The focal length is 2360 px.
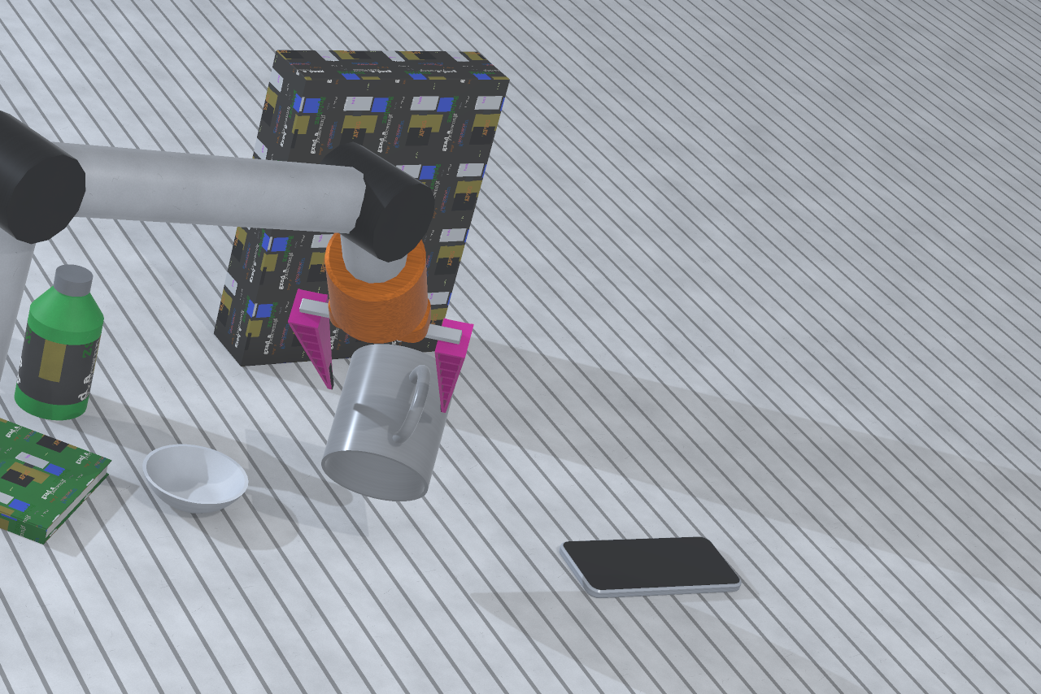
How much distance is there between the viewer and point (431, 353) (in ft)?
7.203

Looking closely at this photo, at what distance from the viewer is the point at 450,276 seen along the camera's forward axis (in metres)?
2.161

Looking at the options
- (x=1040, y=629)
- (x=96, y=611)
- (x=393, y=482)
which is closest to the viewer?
(x=96, y=611)

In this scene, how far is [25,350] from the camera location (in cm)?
191.7

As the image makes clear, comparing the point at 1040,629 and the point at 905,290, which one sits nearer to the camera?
the point at 1040,629

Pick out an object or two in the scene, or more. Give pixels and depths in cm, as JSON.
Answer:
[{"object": "phone", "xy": [649, 566], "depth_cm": 195.3}, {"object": "bowl", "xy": [194, 478], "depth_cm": 190.2}]

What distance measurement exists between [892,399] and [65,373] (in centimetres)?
86.5

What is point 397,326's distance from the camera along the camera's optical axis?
163.4 cm

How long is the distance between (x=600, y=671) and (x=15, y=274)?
0.635 meters

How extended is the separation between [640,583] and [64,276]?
52.8 centimetres

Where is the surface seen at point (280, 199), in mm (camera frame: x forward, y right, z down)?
(1475, -150, -92)

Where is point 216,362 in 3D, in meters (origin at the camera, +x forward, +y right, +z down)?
(2.082, -0.268, 0.013)

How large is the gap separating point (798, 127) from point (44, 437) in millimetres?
1345

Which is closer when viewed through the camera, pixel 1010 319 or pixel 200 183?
pixel 200 183

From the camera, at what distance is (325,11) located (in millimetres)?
2890

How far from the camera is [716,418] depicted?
2227mm

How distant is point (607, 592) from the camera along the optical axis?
6.251 feet

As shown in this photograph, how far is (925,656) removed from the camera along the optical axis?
1956 mm
